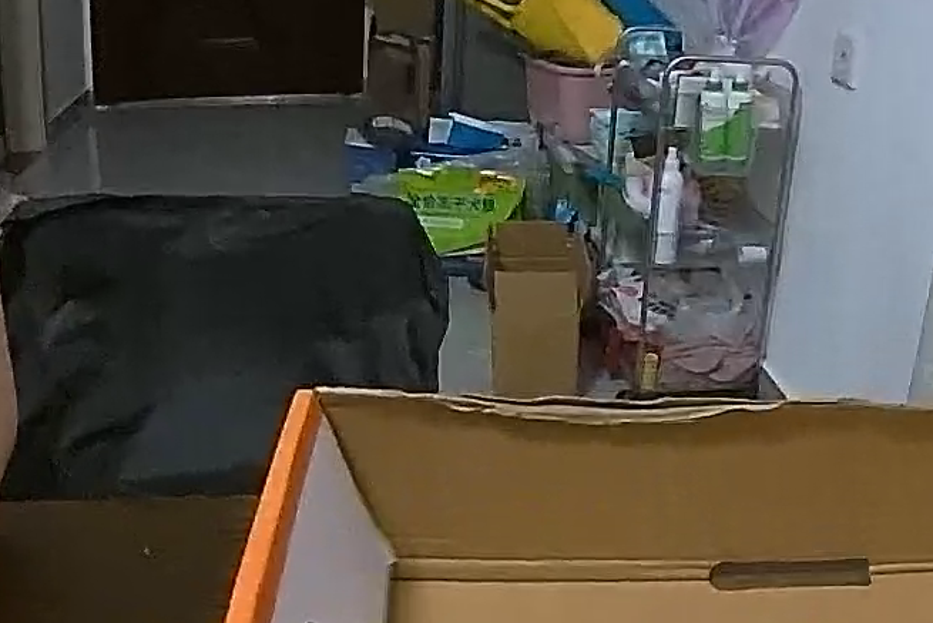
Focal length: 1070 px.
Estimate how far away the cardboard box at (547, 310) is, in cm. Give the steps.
Physical span ~ 16.6 cm
Endpoints: (492, 310), (581, 310)
Apparent span = 581 - 492 = 89 px
Distance from the camera = focal length * physical span / apparent span = 1070 * 16.6 / 89 = 199.6 cm
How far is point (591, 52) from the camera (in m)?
2.276
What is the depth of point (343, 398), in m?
0.318
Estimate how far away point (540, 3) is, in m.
2.349
